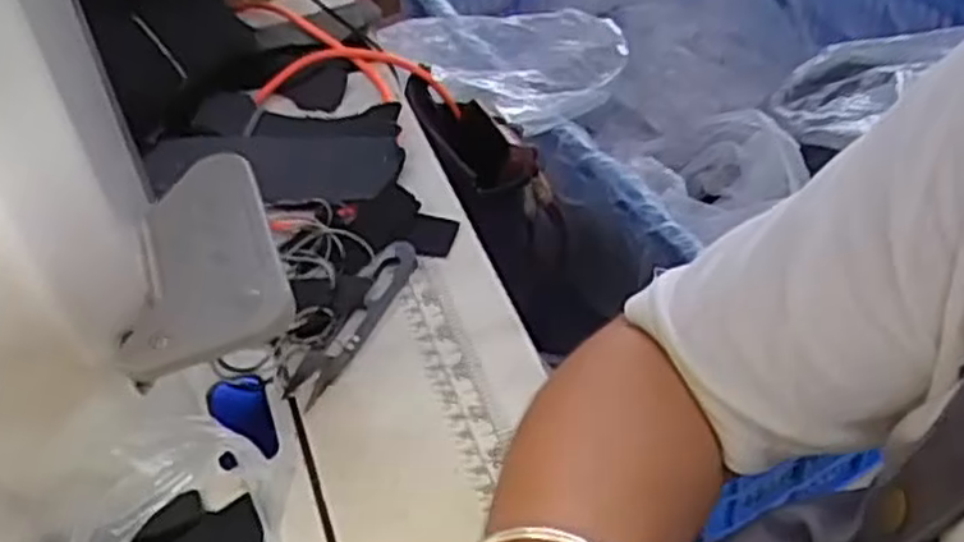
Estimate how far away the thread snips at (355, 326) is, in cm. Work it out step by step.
Edges: (403, 241), (293, 396)
Real size ≈ 9.7 cm
Size in pixels = √((403 − 293)² + (396 − 241)²) = 190 px
Focal length ≈ 890 px
Distance = focal length × real size ÷ size in pixels = 890 × 9.7 ÷ 190 = 45.4 cm
